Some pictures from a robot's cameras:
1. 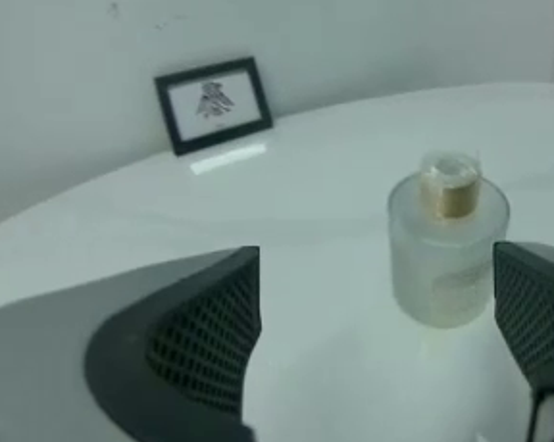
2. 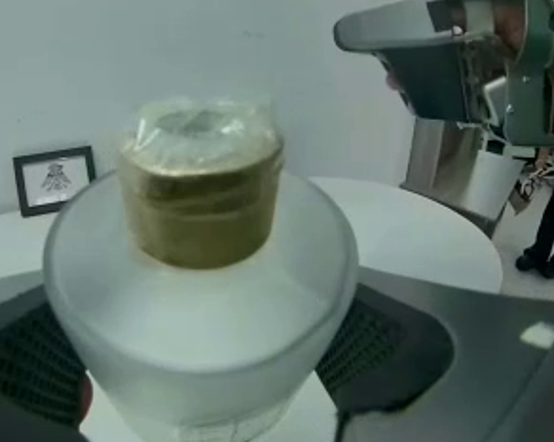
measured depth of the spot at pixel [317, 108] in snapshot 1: 495 millimetres
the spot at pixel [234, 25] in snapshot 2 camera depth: 527 millimetres
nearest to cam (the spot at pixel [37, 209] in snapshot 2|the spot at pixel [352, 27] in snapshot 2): the spot at pixel [352, 27] in snapshot 2
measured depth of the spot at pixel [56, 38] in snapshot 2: 324 millimetres
